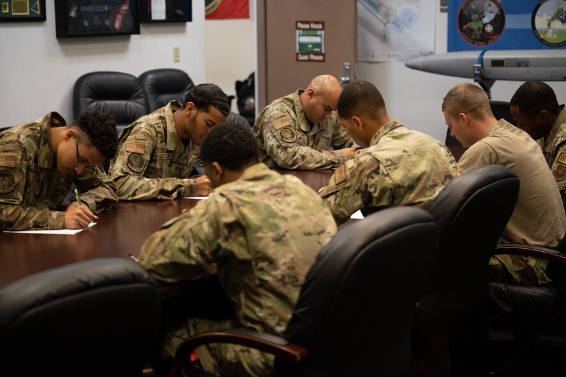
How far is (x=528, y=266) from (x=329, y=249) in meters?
1.40

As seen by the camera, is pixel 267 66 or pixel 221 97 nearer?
pixel 221 97

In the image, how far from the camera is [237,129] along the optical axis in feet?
6.70

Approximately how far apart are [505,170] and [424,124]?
14.2 ft

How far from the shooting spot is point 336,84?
384 centimetres

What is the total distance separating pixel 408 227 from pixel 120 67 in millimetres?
4866

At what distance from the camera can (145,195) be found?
3010mm

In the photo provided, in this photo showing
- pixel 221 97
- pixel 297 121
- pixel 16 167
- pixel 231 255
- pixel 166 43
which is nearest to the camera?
pixel 231 255

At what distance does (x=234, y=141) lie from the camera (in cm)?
200

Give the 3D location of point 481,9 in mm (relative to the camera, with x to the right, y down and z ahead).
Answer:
(1729, -1563, 6109)

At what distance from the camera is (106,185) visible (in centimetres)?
295

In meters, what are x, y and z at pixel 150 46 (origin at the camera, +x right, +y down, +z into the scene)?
(-1.20, -1.30, 6.39)

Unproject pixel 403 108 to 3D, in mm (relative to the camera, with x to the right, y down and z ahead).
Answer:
(1159, -767, 6738)

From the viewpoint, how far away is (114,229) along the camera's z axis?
254 cm

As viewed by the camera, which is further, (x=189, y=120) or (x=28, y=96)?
(x=28, y=96)

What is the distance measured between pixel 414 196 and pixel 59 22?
13.2ft

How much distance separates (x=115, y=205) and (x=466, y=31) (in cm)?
430

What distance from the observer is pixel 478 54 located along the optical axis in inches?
231

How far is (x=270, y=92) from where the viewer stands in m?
6.72

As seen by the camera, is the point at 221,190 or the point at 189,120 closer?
the point at 221,190

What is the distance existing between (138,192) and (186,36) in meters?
3.98

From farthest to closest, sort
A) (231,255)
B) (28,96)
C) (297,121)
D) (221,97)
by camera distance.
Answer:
1. (28,96)
2. (297,121)
3. (221,97)
4. (231,255)

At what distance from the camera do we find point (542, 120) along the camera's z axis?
3.52m
